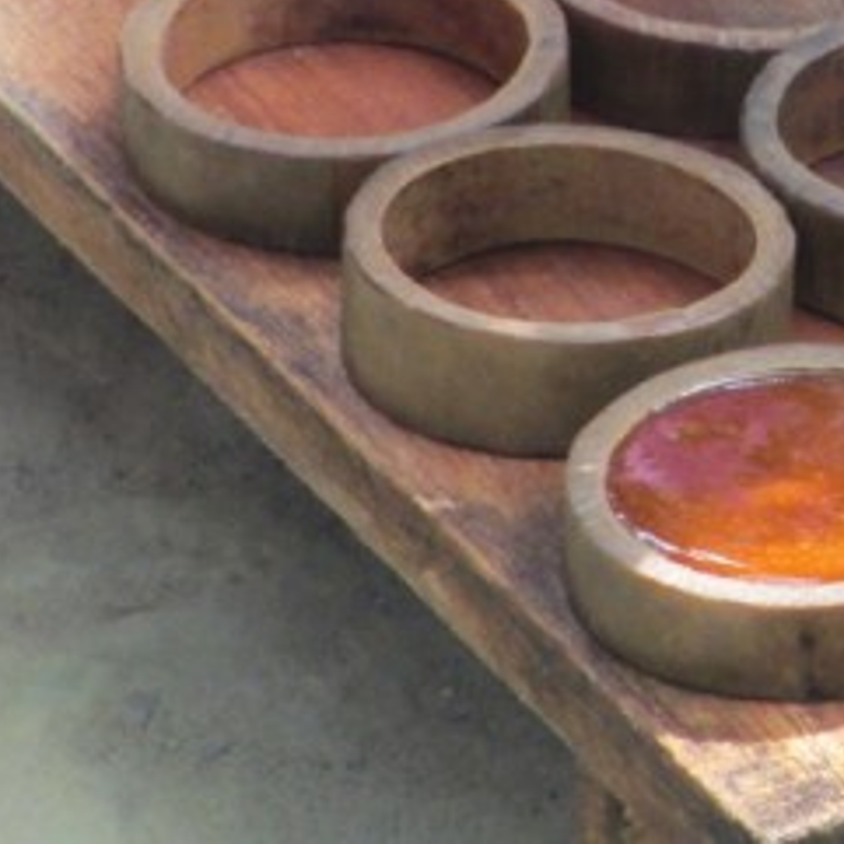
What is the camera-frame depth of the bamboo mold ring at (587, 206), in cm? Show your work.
Edge pixels: (339, 289), (794, 289)
Actual size across the view ≈ 21.1 cm
Size in pixels = 794 - 339 = 455 px
Focal length ≈ 8330 px
Depth = focal length * actual size / size in pixels = 8330 * 21.1 / 455 = 386.3 cm
